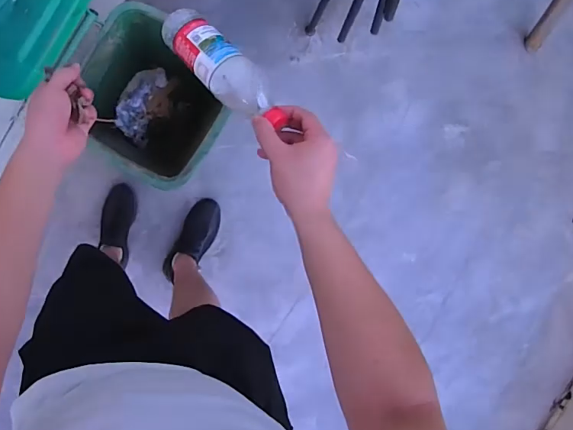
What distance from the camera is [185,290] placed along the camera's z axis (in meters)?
1.220

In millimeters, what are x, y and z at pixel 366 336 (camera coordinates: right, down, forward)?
(82, 120, 450)

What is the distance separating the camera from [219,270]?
1486 millimetres

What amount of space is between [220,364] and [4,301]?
387 mm

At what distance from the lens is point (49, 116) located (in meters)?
0.455

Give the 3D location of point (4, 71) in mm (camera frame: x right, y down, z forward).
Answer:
(-521, -265, 730)

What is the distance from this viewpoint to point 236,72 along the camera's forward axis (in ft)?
1.940

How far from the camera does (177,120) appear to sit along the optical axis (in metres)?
1.239

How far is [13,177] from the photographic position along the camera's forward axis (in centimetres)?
42.0

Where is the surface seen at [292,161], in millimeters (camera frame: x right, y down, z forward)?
(6, -59, 519)

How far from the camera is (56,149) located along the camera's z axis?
1.527 feet

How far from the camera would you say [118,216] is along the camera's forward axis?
135.9 centimetres

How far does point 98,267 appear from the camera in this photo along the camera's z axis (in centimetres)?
88.1
